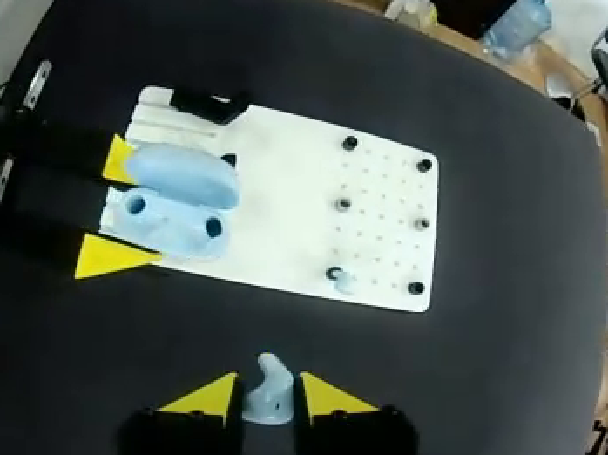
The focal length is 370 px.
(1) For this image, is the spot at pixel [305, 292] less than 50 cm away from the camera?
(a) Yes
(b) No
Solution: a
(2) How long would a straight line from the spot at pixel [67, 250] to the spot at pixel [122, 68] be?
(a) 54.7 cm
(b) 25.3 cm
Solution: b
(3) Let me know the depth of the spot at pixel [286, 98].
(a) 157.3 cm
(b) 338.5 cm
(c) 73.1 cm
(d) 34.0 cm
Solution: d
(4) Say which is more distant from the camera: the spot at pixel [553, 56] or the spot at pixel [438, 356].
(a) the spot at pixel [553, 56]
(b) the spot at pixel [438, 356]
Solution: a
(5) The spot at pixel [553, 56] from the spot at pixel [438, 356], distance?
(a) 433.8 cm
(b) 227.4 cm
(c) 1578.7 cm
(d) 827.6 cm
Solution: b
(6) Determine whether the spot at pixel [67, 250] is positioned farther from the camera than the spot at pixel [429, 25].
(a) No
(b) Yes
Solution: a
